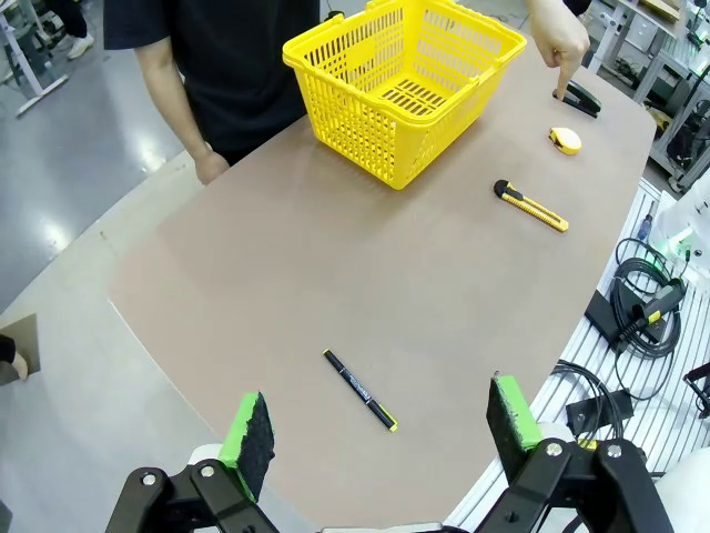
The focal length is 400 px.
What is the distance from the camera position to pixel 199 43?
62.4 cm

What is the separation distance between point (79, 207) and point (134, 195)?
35.2cm

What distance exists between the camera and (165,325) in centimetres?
52.1

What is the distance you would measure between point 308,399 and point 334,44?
0.535 m

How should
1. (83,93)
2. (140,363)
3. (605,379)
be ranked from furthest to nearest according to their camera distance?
(83,93) → (140,363) → (605,379)

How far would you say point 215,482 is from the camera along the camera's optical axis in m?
0.086

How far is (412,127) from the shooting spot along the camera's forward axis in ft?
1.489

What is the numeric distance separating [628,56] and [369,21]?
3.375m

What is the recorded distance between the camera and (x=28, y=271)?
1525 millimetres

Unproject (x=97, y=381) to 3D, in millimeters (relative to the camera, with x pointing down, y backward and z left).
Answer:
(440, -1302, 999)

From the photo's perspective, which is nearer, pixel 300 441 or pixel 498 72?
pixel 300 441

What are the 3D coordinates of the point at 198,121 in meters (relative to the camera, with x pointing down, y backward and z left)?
(-0.323, -0.799, 0.341)

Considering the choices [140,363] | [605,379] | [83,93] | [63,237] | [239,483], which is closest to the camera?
[239,483]

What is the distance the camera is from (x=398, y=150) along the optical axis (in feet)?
1.724

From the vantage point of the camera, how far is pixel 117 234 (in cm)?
161.9

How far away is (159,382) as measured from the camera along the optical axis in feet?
4.351

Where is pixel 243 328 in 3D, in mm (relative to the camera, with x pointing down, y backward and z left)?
(80, -525, 148)

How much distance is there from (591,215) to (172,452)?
142.1cm

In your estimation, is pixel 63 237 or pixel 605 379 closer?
pixel 605 379

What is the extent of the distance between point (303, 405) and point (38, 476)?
1.492m

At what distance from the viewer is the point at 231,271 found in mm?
563

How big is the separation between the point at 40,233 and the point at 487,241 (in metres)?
2.102

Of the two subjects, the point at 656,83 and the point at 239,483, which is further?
the point at 656,83
